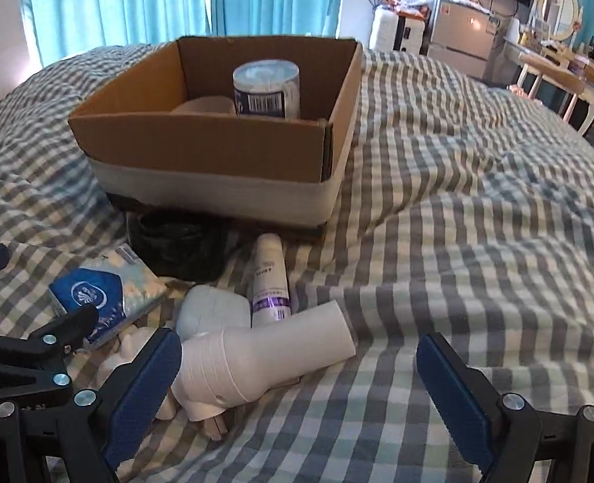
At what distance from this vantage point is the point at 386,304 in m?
0.169

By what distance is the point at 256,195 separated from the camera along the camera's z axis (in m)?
0.220

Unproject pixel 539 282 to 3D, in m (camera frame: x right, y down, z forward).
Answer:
(0.154, 0.026, 0.159)

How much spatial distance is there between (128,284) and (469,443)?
0.210 meters

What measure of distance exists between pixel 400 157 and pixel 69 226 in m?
0.338

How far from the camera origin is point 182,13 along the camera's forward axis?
145.4 centimetres

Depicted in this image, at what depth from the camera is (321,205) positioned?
0.219 m

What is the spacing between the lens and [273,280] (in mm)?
217

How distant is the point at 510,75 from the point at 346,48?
223.4 cm

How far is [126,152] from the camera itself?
212 mm

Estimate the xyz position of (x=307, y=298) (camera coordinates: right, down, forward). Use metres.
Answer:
(0.006, 0.036, 0.199)

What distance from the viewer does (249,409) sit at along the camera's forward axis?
0.156 metres

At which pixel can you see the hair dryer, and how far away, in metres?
(265, 363), 0.152 metres

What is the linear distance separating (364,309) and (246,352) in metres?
0.069

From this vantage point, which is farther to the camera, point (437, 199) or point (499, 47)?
point (499, 47)

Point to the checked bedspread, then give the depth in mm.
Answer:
[482, 260], 187 mm

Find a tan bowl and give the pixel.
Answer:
(203, 107)

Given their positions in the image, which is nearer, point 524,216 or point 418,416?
point 418,416

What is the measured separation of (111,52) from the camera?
56.0cm

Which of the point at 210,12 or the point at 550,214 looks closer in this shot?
the point at 550,214
